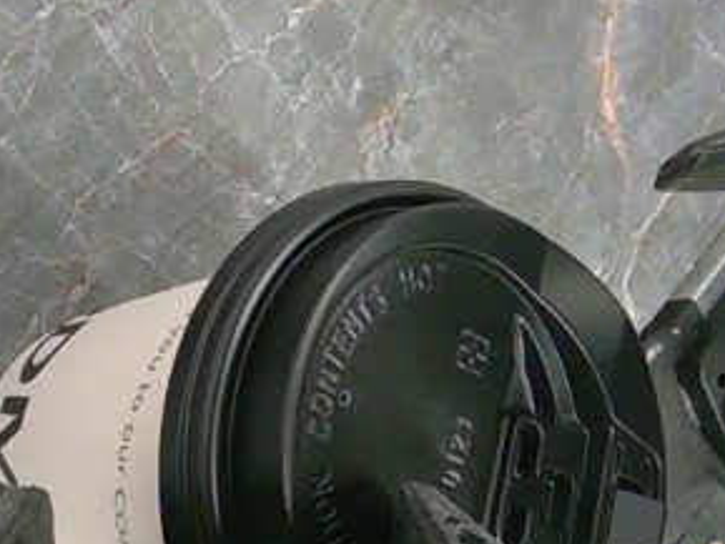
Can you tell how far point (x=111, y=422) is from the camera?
Depth: 6.5 in.

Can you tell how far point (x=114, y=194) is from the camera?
Depth: 10.3 in.

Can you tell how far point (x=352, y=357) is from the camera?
Depth: 5.8 in.

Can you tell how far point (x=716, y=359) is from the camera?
Depth: 16.2 in.

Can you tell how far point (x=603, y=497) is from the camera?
Depth: 6.8 in.

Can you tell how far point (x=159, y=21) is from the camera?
Depth: 10.8 in.

